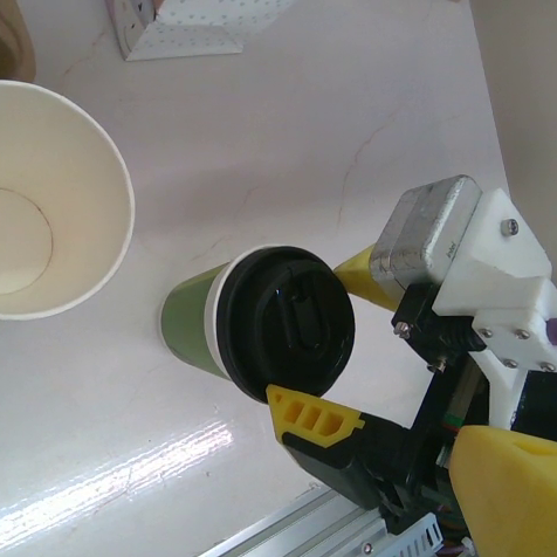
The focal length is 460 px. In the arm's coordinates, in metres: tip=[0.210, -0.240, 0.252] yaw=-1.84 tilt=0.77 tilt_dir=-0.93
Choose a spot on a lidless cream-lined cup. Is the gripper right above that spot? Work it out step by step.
Lidless cream-lined cup: pixel (1, 199)
Going straight down, the gripper lands at: (32, 379)
Gap right in the picture ≈ -0.027 m
Gap up in the picture ≈ 0.103 m
Picture right, in the arm's axes = (cos(yaw), sin(yaw)) = (cos(-1.84), sin(-1.84)) = (-0.266, -0.964)
Picture up, in the arm's axes = (-sin(yaw), cos(yaw)) = (0.964, -0.266)
Move = gap right × picture right + gap up × picture up = -0.027 × (-0.266, -0.964) + 0.103 × (0.964, -0.266) = (0.106, -0.001) m
Goal = tip + move = (0.210, -0.240) + (0.106, -0.001) = (0.316, -0.241) m
Distance to move = √(0.106² + (-0.001)²) = 0.106 m
Lined up (within 0.02 m)? 0.106 ≥ 0.02, so no
